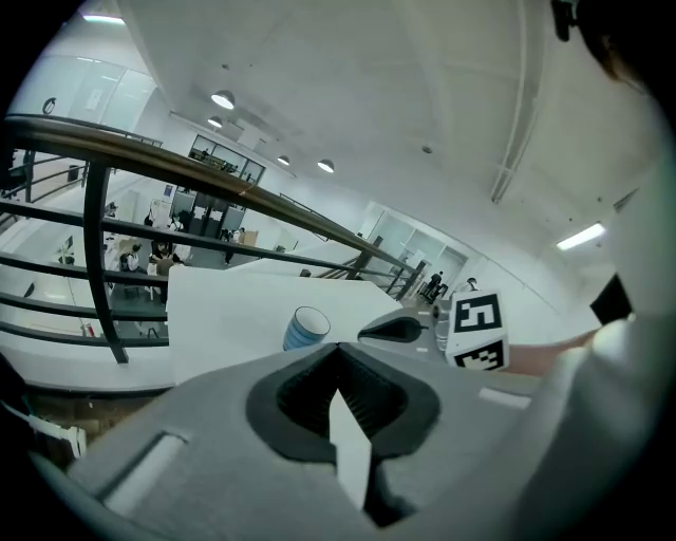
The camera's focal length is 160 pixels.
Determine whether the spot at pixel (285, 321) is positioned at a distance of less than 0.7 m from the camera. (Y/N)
Y

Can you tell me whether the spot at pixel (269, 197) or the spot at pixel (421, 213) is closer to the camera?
the spot at pixel (269, 197)

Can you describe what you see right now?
I see a wide fisheye view of a bright white indoor space, with gripper jaws in front, a blue cup on a white surface, a second gripper with black-and-white square markers on the right, and people beyond a railing.

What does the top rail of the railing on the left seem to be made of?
The top rail looks like it is made of brown wood.

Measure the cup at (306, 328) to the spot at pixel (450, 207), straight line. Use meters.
4.56 m

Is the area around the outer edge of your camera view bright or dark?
The corners and edges of the view are dark, while the middle is fairly bright.

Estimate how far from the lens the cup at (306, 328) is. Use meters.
0.28 m

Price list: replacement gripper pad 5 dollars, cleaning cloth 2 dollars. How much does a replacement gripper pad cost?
5 dollars

